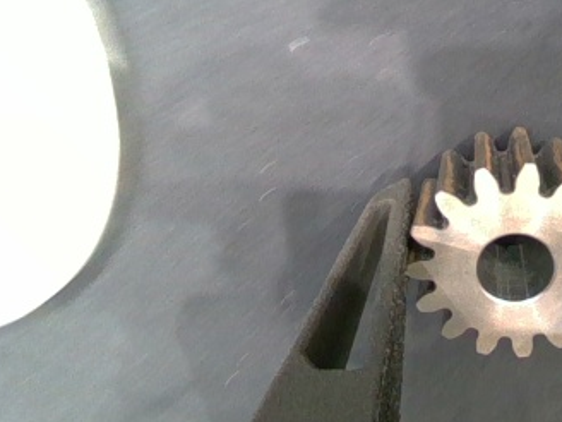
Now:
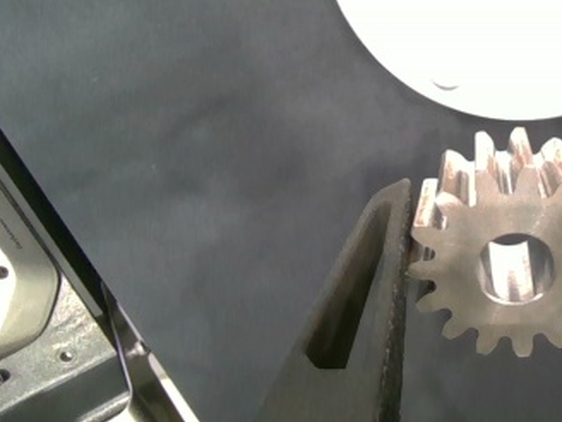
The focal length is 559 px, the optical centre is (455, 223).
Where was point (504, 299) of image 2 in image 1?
moved
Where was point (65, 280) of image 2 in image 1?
out of view
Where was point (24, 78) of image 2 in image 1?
out of view
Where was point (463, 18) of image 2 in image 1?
out of view
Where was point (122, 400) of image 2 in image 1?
out of view
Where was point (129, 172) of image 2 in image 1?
out of view
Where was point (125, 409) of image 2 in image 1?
out of view
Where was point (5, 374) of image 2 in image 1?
out of view
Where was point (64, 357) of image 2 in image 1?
out of view
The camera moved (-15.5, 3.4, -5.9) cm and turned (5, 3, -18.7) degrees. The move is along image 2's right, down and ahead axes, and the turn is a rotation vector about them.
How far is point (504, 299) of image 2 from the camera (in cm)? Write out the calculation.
In image 1: it moved, so can't triangulate
Depth by eye ≈ 11.2 cm
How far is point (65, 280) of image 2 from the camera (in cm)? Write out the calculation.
In image 1: out of view, so can't triangulate
Depth by eye ≈ 32.8 cm
